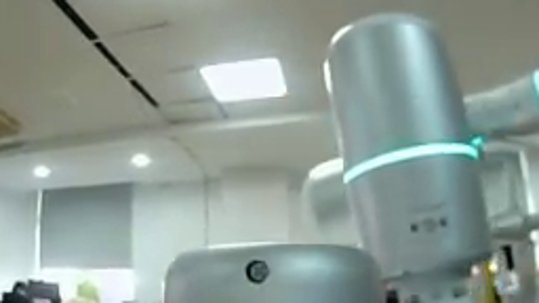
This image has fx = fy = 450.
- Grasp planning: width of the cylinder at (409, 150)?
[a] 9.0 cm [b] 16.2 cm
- [a]
